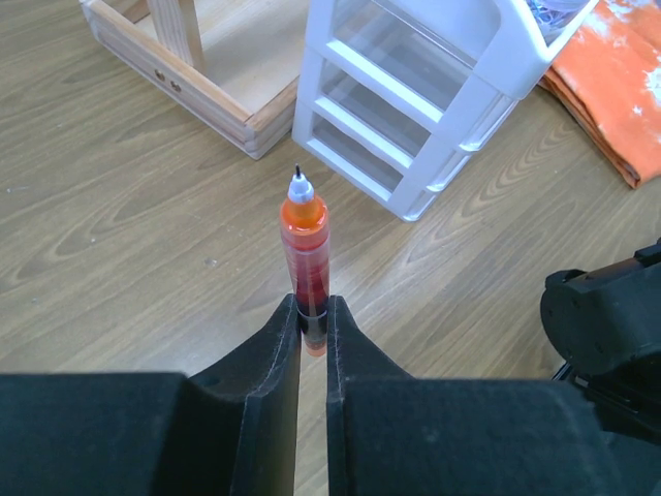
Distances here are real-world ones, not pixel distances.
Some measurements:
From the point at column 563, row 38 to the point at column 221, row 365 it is 27.8 centimetres.
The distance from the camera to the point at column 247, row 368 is 8.1 centimetres.
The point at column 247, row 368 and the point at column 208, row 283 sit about 31.8 centimetres from each other.
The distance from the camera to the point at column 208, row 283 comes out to 38.2 centimetres.
